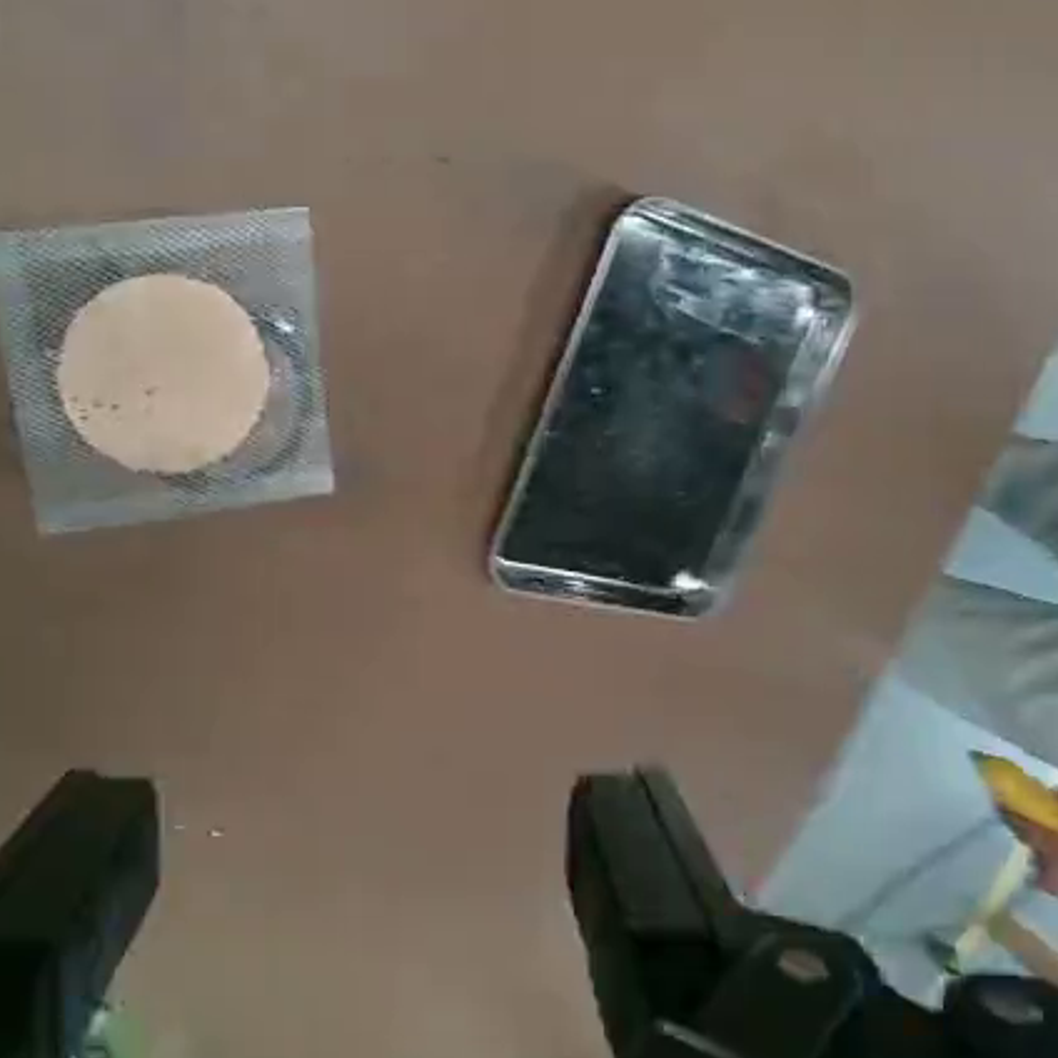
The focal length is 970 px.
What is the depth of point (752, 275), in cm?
63.1
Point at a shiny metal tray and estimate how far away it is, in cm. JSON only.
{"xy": [709, 338], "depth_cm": 63.8}
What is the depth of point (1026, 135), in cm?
67.3
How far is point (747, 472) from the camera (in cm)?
69.4
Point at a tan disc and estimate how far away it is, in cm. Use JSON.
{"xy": [160, 363], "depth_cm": 38.9}
